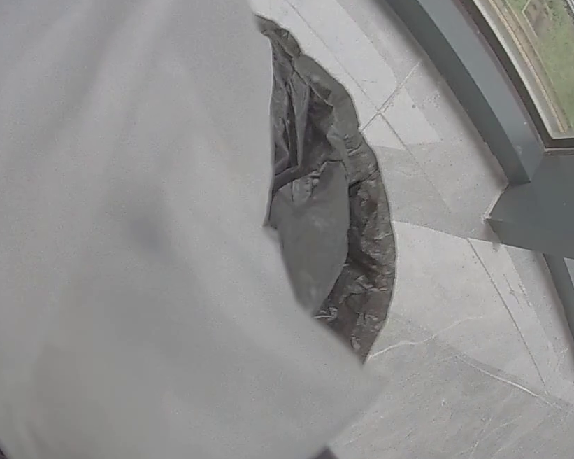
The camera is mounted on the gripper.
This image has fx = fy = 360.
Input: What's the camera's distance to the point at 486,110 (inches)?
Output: It's roughly 19.4 inches from the lens.
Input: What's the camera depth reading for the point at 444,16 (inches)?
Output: 16.6 inches.
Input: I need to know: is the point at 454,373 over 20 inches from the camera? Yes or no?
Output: Yes.
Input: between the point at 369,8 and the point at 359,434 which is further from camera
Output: It's the point at 359,434.
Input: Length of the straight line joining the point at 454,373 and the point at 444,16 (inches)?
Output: 21.6 inches or so.
